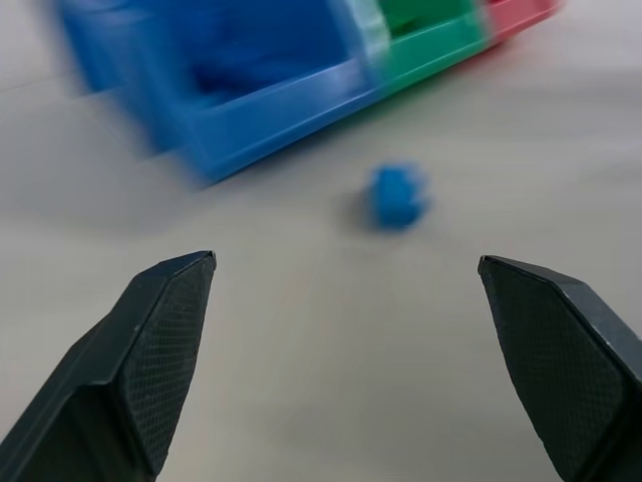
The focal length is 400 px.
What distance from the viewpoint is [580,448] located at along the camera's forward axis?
0.209 feet

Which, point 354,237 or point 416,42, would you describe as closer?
point 354,237

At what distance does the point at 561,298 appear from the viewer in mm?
70

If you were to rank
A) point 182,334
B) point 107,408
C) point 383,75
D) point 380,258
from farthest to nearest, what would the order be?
point 383,75 → point 380,258 → point 182,334 → point 107,408

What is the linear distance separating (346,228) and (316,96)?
73mm

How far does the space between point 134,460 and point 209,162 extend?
0.135 meters

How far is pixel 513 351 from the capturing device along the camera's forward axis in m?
0.084

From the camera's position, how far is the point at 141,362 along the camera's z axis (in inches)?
2.44

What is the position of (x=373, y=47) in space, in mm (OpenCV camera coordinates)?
(30, -110, 221)

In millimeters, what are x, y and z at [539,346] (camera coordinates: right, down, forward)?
(42, 20, 75)

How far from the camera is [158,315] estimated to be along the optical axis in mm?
67

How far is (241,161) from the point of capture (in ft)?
0.606

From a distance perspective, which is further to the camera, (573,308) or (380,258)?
(380,258)

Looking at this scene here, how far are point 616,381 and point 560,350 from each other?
0.037ft

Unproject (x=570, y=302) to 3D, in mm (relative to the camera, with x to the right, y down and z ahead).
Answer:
(44, 11, 69)

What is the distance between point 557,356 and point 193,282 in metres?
0.072

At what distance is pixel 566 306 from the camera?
2.70 inches

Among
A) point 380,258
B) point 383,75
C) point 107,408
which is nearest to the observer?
point 107,408

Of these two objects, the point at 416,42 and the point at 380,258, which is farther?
the point at 416,42

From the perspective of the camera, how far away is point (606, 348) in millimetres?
60

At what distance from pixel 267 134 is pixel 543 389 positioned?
0.511ft

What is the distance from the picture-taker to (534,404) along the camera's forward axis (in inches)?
2.99
